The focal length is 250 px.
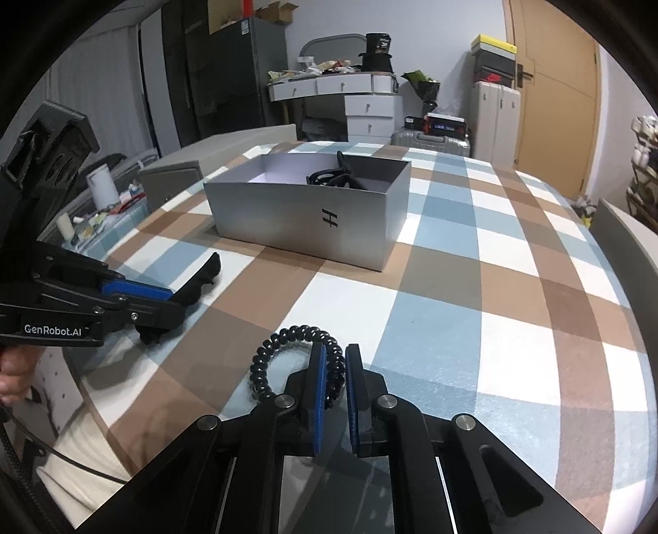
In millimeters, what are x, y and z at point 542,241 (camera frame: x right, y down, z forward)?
(239, -51, 218)

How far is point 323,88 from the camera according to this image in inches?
52.75

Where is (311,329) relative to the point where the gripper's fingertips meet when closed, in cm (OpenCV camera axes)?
(-1.5, -1.2, 1.0)

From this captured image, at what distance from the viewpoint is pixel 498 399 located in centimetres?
11.0

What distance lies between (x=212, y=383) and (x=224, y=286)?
0.286 ft

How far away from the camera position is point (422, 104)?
1.446m

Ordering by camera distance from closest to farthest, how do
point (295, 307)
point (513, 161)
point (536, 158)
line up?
1. point (295, 307)
2. point (513, 161)
3. point (536, 158)

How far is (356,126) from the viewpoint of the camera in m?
1.502

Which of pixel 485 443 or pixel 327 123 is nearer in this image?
pixel 485 443

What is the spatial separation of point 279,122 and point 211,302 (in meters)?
2.137

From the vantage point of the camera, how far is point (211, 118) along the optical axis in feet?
5.884

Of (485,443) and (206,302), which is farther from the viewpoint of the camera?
(206,302)

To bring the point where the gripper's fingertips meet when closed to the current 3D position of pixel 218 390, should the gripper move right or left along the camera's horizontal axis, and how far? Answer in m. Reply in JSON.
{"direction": "left", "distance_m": 0.069}

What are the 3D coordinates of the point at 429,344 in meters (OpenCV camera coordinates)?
(0.056, 0.035, 0.142)

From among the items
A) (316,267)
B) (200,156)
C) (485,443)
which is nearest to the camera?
(485,443)

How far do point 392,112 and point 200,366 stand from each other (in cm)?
174.4

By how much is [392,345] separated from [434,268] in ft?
0.270

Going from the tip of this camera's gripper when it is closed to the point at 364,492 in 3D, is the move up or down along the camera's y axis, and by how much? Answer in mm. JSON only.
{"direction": "down", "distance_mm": 56}

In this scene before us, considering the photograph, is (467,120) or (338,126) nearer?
(467,120)

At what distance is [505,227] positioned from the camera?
0.239 m

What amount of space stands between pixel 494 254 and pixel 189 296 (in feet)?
0.853

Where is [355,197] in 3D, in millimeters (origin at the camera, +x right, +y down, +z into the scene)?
(13, -58, 160)

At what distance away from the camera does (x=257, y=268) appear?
0.206 metres

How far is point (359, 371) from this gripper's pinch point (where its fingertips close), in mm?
35

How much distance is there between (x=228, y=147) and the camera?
1.557 feet

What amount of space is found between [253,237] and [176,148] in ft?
10.016

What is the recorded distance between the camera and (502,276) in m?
0.180
